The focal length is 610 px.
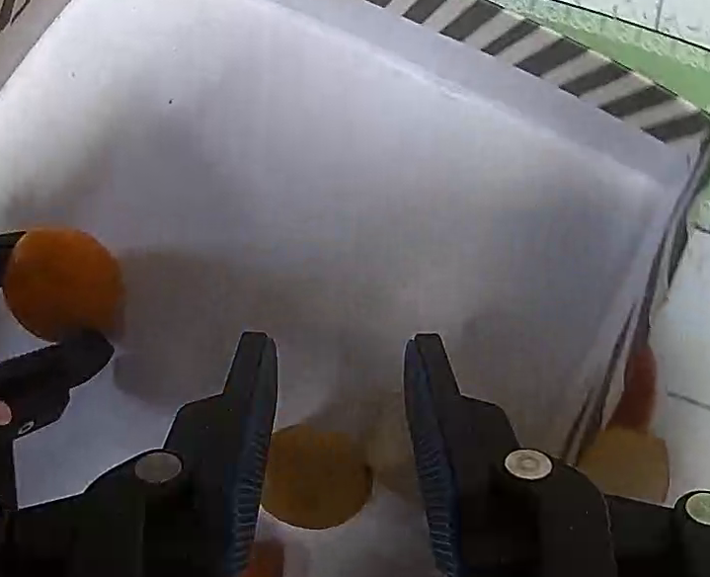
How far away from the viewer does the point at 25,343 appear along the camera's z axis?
17.2 cm

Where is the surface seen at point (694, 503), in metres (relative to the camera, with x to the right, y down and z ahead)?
(0.045, 0.030, 0.068)

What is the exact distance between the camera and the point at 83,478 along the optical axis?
16.0 centimetres

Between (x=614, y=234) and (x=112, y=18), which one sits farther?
(x=112, y=18)

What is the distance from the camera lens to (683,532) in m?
0.06

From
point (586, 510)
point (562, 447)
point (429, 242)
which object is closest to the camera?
point (586, 510)

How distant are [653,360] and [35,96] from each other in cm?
21.7

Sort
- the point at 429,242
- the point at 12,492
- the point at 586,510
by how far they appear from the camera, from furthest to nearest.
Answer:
the point at 429,242 → the point at 12,492 → the point at 586,510

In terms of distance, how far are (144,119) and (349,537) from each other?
139 mm

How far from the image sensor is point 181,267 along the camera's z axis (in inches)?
6.65

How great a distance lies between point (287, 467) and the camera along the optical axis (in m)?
0.13

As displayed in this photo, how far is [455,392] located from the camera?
3.85 inches

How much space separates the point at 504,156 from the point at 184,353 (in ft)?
0.34

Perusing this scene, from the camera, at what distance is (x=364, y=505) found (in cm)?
14.7

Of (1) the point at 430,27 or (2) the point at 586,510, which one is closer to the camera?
(2) the point at 586,510

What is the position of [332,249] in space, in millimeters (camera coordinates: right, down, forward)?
(-6, -10, 163)

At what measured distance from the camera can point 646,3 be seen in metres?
0.17

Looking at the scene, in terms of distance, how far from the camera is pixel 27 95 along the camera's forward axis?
0.19m

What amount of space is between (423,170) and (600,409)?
8.0 centimetres

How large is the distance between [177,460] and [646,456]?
4.59 inches

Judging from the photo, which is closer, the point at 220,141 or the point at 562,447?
the point at 562,447

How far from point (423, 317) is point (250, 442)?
73 millimetres

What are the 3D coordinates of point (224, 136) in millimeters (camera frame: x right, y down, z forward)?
(-39, -45, 175)
